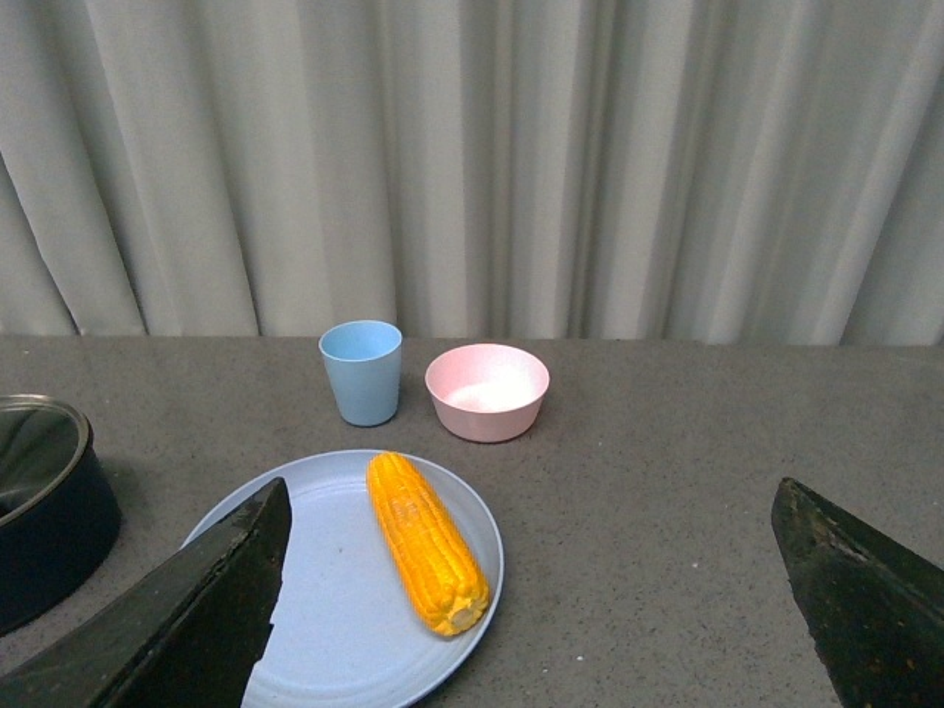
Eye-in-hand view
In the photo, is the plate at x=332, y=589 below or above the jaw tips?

Below.

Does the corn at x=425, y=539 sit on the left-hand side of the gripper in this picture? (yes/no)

Yes.

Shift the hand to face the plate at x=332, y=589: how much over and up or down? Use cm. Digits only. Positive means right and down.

-10.6, +27.2

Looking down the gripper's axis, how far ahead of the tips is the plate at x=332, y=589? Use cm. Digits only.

19.7

